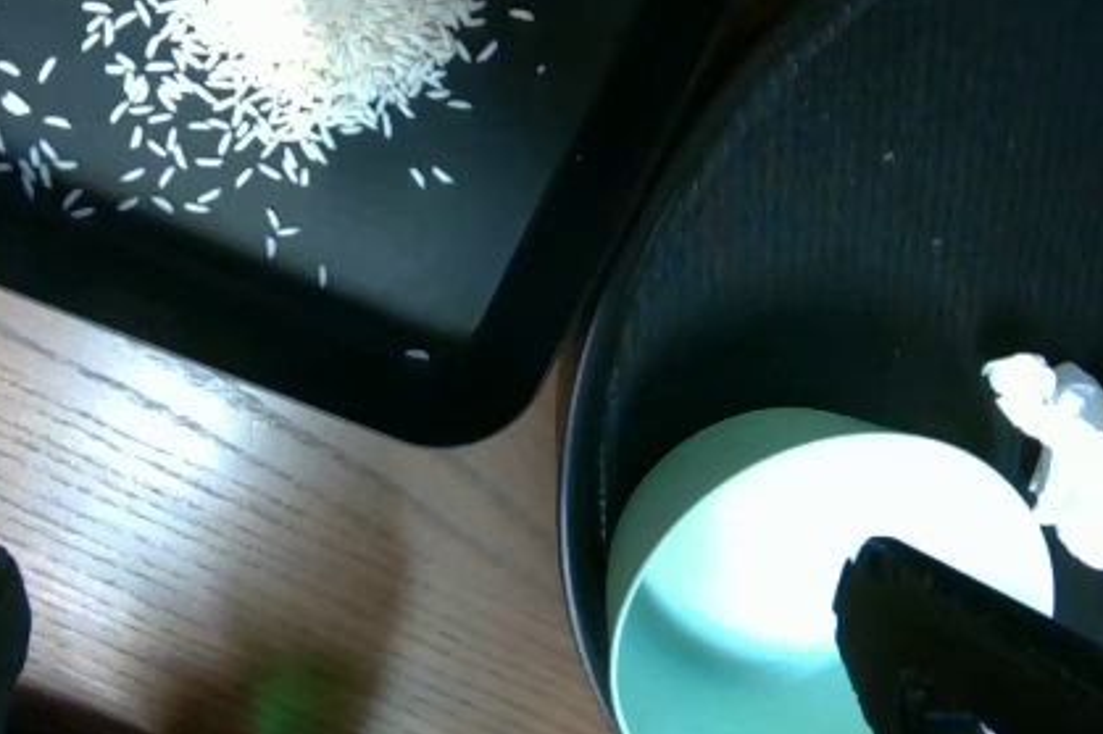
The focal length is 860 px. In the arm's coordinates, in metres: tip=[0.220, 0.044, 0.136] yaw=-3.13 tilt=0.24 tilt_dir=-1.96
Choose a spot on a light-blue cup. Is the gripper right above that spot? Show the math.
Light-blue cup: pixel (696, 701)
Going straight down, the gripper lands at: (383, 282)
Error right in the image ≈ 0.093 m
Error up in the image ≈ -0.125 m
Image right, in the arm's axes = (cos(yaw), sin(yaw)) = (cos(-3.13), sin(-3.13)) = (-1.000, -0.012)
Image up, in the arm's axes = (-sin(yaw), cos(yaw)) = (0.012, -1.000)
Move = error right * image right + error up * image up = 0.093 * (-1.000, -0.012) + (-0.125) * (0.012, -1.000) = (-0.095, 0.124) m
Target = tip + move = (0.220, 0.044) + (-0.095, 0.124) = (0.125, 0.168) m
Distance to move = sqrt((-0.095)^2 + 0.124^2) = 0.156 m
Lined up (within 0.02 m)? 0.156 >= 0.02, so no
